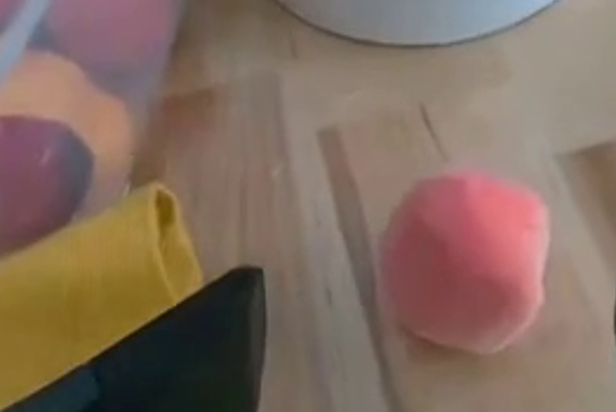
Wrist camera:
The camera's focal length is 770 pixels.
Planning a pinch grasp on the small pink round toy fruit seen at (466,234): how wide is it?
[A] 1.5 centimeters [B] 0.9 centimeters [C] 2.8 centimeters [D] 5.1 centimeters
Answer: C
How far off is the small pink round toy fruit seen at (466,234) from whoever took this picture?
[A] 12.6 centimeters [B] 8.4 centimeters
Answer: A
